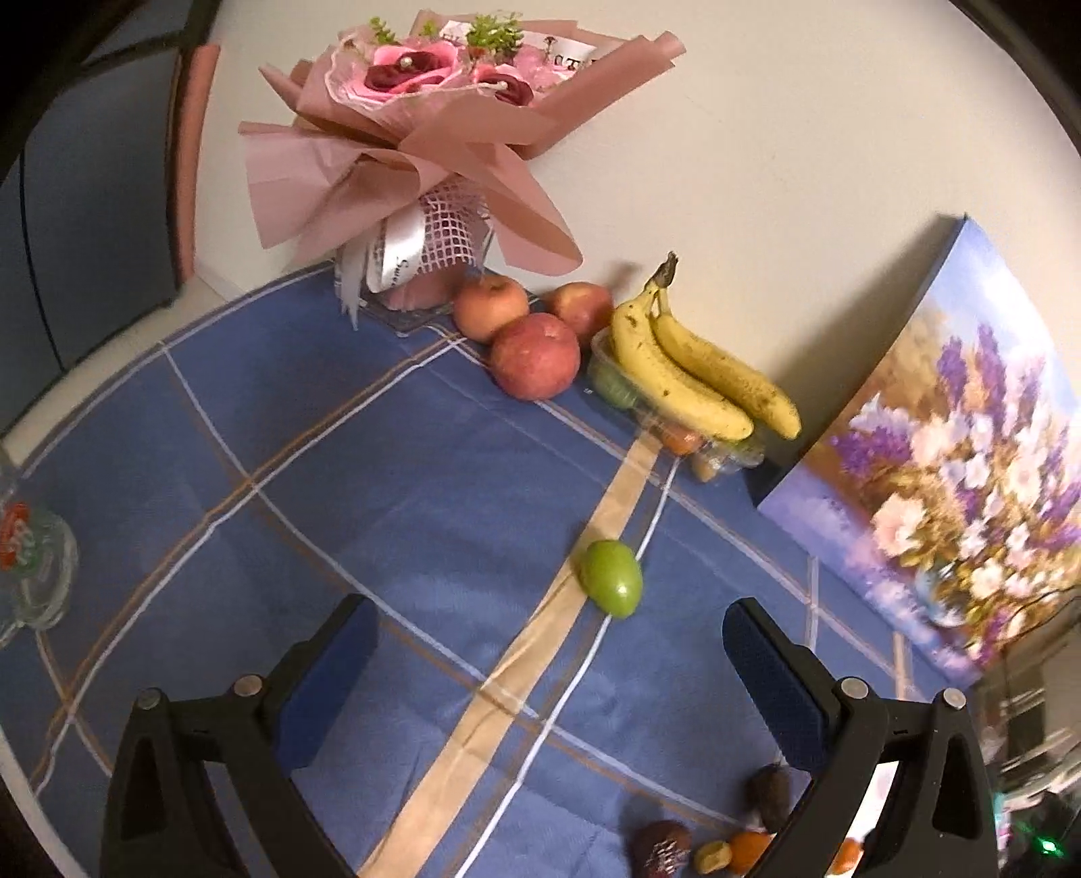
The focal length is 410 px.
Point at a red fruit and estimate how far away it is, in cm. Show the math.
Location: (534, 360)
Edge pixels: (490, 356), (580, 356)
Size in the image = 580 - 490 = 90 px
True size: about 7.6 cm
Distance = focal length * true size / size in the image = 410 * 7.6 / 90 = 34.6 cm
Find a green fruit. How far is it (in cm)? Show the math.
Location: (609, 574)
Edge pixels: (591, 598), (634, 556)
Size in the image = sqrt((634 - 591)^2 + (598 - 556)^2) = 60 px
True size: about 3.9 cm
Distance = focal length * true size / size in the image = 410 * 3.9 / 60 = 26.6 cm
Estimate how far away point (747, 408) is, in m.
0.35
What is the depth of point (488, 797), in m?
0.17
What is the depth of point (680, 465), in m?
0.38
